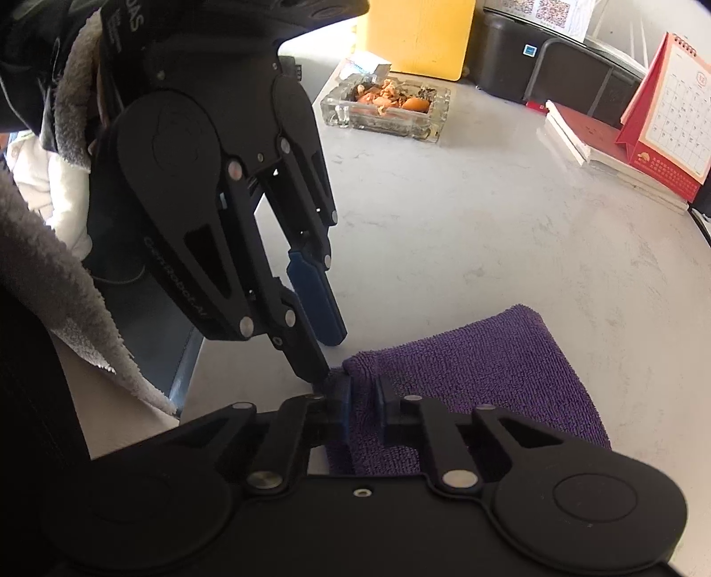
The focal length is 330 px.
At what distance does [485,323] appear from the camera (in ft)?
0.594

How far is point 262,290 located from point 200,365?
3.87 inches

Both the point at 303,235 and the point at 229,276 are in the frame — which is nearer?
the point at 229,276

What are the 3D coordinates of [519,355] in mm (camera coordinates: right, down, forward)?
(86, 34, 157)

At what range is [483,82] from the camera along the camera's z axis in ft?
1.577

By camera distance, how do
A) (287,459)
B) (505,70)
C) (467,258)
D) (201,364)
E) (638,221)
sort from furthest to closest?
(505,70), (638,221), (467,258), (201,364), (287,459)

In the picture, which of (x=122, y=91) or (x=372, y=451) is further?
(x=372, y=451)

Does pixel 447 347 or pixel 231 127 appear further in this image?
pixel 447 347

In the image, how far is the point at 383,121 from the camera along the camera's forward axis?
0.337 metres

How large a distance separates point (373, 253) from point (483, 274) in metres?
0.083

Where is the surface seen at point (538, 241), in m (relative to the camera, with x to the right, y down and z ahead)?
(0.161, -0.043, 0.260)

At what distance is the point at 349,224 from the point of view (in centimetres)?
25.7

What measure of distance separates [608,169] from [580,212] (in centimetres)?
16.1

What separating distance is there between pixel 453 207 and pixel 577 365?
0.168 m

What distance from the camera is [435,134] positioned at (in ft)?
1.122

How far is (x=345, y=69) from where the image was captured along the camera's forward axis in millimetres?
454

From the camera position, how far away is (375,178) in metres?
0.297

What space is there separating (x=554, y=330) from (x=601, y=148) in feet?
1.198

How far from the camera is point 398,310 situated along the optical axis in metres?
0.211

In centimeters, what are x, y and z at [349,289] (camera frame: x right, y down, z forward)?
(-0.4, 0.1, 21.8)

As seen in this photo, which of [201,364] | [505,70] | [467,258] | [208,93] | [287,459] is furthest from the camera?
[505,70]

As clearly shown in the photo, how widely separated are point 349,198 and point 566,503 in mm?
267

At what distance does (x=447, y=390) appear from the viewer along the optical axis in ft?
0.489
